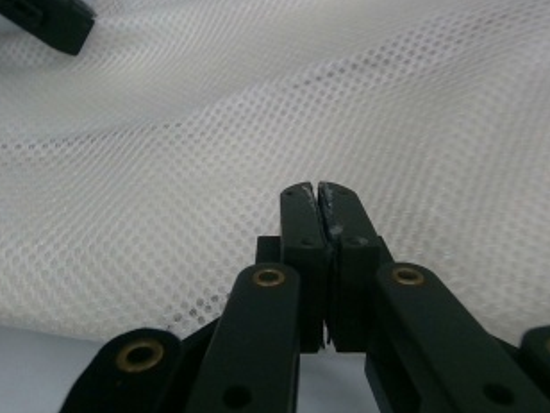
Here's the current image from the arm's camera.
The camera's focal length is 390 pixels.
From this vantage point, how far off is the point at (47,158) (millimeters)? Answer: Maybe 191 mm.
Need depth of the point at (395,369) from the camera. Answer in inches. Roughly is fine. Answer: Depth: 3 in.
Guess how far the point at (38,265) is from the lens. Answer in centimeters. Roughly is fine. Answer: Approximately 16 cm.
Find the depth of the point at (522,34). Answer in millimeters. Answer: Estimated at 168 mm.
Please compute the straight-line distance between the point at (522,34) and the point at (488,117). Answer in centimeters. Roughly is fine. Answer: Roughly 5 cm.
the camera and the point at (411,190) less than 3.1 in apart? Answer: no
